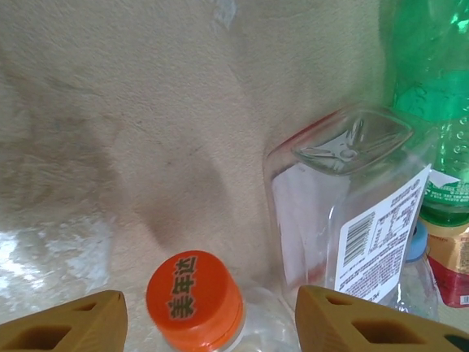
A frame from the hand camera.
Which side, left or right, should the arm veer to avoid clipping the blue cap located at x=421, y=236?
left
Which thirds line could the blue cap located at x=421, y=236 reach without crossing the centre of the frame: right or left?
right
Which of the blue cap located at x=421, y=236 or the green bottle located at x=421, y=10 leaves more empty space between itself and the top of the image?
the blue cap
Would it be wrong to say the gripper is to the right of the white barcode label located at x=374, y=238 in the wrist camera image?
yes
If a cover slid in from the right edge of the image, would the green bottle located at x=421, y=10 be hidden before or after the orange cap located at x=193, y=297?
before
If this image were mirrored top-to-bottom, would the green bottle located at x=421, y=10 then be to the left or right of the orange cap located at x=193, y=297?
right
